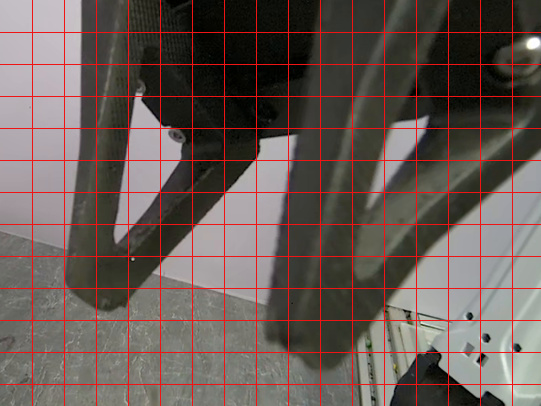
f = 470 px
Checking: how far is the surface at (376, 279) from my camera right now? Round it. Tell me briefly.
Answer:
Close to 0.08 m.
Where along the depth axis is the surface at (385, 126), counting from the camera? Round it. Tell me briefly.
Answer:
The depth is 0.07 m.
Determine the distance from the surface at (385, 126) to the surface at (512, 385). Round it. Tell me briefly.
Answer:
Roughly 0.35 m in a straight line.
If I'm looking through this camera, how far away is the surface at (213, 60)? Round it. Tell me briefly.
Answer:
I'd estimate 0.14 m.
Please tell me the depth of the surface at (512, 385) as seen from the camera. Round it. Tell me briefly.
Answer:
It's roughly 0.36 m from the lens.
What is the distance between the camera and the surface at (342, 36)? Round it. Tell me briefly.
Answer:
I'd estimate 0.07 m.
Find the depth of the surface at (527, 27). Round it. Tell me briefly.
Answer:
0.09 m.
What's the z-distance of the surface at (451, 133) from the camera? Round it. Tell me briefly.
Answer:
Close to 0.10 m.
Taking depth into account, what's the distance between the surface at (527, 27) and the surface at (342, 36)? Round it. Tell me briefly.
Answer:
About 0.04 m, straight-line.
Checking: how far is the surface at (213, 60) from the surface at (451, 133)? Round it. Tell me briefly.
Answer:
~0.06 m
